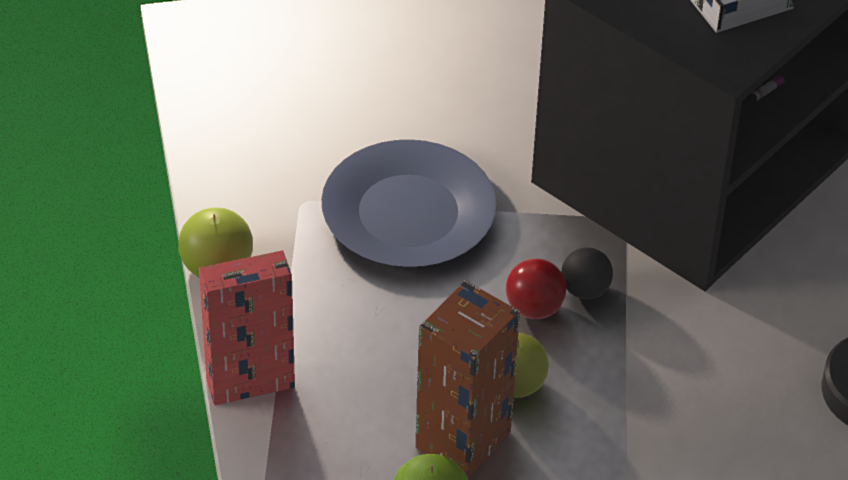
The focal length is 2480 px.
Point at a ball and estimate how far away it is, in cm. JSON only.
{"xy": [536, 288], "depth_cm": 267.9}
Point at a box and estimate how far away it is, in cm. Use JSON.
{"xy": [248, 327], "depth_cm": 255.8}
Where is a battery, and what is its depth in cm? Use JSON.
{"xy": [767, 88], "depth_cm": 274.3}
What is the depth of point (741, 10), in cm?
259.8
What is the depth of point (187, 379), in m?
3.749
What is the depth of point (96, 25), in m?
4.276
